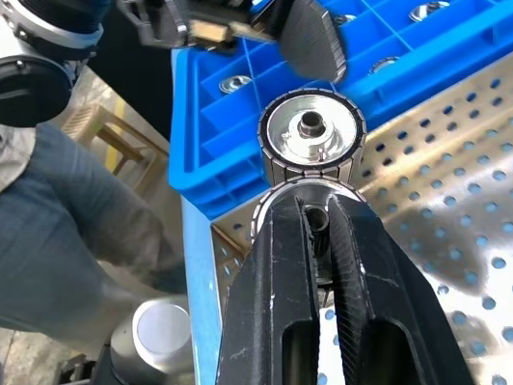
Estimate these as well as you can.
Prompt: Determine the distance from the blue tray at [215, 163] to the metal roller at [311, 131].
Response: About 14.1 centimeters

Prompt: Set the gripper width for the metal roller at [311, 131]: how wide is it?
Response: About 3.3 centimeters

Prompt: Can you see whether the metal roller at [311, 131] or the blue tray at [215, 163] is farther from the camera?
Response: The blue tray

